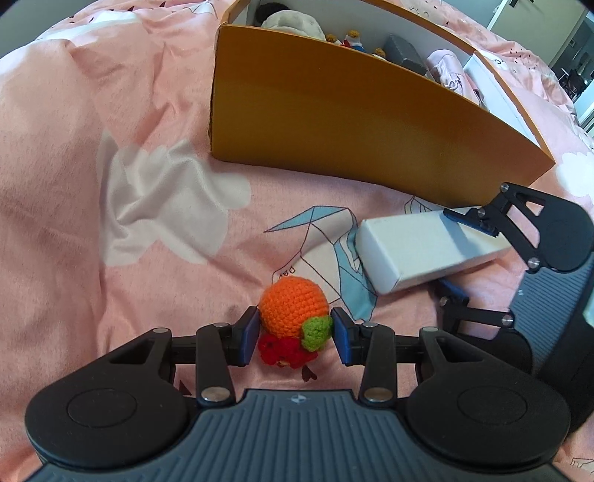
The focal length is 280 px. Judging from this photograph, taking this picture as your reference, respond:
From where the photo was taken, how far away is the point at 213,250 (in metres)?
0.169

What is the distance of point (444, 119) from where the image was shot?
6.07 inches

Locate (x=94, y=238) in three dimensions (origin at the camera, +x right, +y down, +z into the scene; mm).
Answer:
(-129, -7, 142)

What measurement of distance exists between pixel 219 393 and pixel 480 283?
0.239m

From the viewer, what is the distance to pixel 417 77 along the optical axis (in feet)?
0.421

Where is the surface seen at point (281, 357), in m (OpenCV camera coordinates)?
(-0.008, 0.056, 0.138)

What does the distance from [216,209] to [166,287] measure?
6.0 centimetres

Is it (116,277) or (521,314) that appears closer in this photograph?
(521,314)

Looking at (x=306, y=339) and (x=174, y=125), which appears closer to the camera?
(x=306, y=339)

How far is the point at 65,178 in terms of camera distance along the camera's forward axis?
0.111 metres

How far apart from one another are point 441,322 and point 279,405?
0.186 m

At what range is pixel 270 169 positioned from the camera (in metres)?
0.205

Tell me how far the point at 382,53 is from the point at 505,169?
7.58 inches

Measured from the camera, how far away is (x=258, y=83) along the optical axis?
0.461ft

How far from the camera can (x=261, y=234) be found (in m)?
0.178

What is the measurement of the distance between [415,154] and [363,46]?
0.704 ft

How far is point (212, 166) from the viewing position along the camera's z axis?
19.1cm

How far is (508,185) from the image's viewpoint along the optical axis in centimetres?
15.2

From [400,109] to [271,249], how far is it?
0.408 ft

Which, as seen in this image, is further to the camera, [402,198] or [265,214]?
[402,198]

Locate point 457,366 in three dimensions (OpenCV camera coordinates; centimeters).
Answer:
(4.6, 3.4, 6.5)
